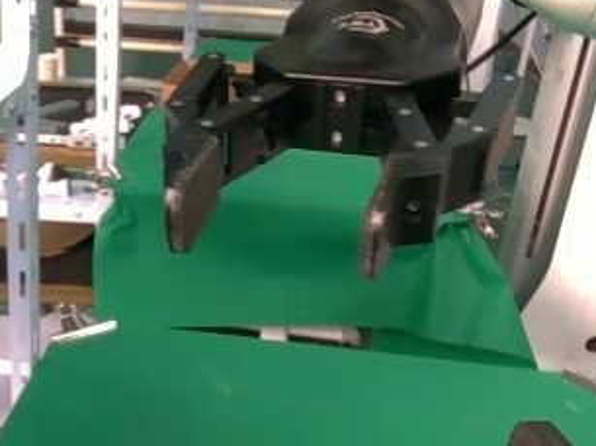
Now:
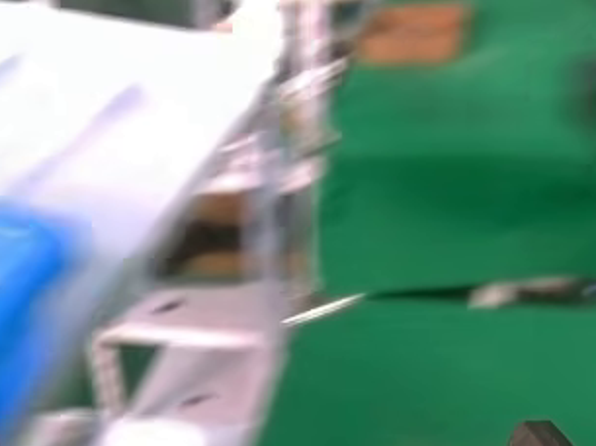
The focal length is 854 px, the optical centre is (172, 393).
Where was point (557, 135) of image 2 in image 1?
[330, 188]
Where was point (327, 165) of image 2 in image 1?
[111, 200]
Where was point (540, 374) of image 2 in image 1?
[277, 403]
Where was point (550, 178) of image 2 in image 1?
[319, 233]
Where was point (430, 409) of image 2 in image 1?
[172, 430]
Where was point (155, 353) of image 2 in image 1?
out of view
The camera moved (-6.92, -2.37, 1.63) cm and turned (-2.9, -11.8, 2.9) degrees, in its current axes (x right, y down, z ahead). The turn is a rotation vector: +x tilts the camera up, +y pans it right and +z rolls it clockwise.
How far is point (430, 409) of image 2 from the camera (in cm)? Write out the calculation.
Same point in image 1: (172, 430)
Lens distortion: small
Corrected for the turn = (172, 430) rotated by (2.9, 11.8, -2.9) degrees = (351, 382)
Parallax in x = 351 − 430 = -79 px
Pixels from centre = 351 − 172 = 179 px
Depth = (focal length × move right − pixels from centre × move ahead) ÷ parallax = (854 × (-6.92) − 179 × 1.63) ÷ (-79) = (-5909.68 − 291.77) ÷ (-79) = -6201.45 ÷ (-79) = 78.5 cm
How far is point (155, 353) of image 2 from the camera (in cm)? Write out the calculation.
Same point in image 1: out of view, so can't triangulate
Estimated depth ≈ 216.3 cm
